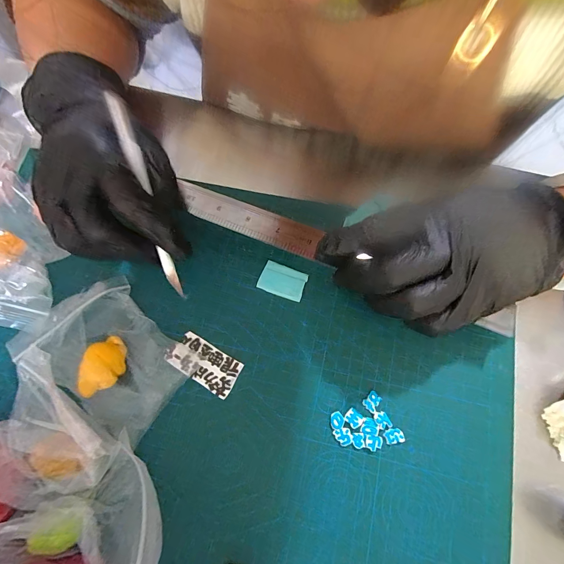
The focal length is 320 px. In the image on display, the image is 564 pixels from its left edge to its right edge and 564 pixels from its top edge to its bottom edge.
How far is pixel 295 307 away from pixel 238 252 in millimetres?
68

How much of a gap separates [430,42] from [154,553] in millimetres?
343

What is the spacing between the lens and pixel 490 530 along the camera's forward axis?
0.202m

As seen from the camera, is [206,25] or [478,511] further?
[206,25]

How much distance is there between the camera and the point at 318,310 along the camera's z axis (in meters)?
0.254

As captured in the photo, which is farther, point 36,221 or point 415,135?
point 36,221

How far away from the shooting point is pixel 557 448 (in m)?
0.214

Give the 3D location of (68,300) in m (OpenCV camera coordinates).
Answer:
(-0.167, 0.014, 0.249)

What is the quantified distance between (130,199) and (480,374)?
26.4 centimetres

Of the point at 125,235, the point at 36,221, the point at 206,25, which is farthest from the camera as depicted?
the point at 36,221

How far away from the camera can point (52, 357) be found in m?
0.222

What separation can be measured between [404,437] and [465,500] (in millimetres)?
51

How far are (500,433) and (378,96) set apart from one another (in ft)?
0.820

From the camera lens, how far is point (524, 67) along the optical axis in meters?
0.210

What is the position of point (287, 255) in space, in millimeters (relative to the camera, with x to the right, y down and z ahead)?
(5, -23, 271)

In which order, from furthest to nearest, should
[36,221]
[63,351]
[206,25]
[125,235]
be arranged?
[36,221] > [206,25] > [63,351] > [125,235]

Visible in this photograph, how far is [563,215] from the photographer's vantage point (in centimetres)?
19.2

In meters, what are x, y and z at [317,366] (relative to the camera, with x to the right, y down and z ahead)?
(0.027, 0.064, 0.241)

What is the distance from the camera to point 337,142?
308mm

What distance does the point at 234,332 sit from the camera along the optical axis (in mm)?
253

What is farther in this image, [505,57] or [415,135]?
[415,135]

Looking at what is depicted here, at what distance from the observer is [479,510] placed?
205 mm

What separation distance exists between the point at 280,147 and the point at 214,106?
0.073 metres
